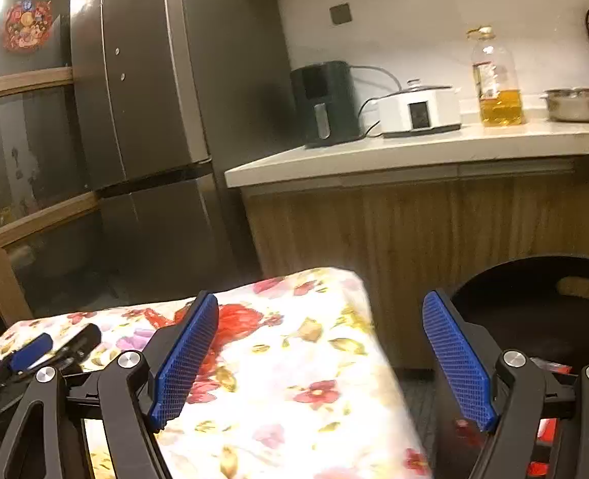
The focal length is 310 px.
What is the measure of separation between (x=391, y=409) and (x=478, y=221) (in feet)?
1.846

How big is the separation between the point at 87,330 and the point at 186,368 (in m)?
0.169

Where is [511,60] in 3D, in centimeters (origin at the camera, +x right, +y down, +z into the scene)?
(68.0, -55.8, 70.0)

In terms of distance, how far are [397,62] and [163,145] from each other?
35.71 inches

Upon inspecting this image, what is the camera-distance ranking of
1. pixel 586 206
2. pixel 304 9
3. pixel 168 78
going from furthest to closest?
pixel 304 9 → pixel 168 78 → pixel 586 206

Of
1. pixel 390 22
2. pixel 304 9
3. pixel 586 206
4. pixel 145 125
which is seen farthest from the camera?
pixel 304 9

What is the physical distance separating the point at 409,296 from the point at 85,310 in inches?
52.38

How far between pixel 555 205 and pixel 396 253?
1.384 ft

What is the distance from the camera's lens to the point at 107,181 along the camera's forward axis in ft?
3.428

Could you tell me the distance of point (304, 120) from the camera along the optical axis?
1047 mm

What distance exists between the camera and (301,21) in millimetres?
1139

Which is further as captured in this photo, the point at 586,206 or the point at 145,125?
the point at 145,125

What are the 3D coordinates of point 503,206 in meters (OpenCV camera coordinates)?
(0.474, -0.069, 0.600)

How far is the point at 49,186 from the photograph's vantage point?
104.7 centimetres

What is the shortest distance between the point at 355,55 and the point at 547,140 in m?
0.876

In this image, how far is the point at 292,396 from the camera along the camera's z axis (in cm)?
27.9

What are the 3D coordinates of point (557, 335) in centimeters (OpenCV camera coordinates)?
(28.1, 11.2, 24.2)

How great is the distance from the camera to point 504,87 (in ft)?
2.398

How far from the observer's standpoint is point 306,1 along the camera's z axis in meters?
1.086

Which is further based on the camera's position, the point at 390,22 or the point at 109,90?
the point at 390,22

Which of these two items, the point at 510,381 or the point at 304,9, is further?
the point at 304,9

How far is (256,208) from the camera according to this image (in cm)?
92.3

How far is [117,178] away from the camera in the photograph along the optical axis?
1.001 meters
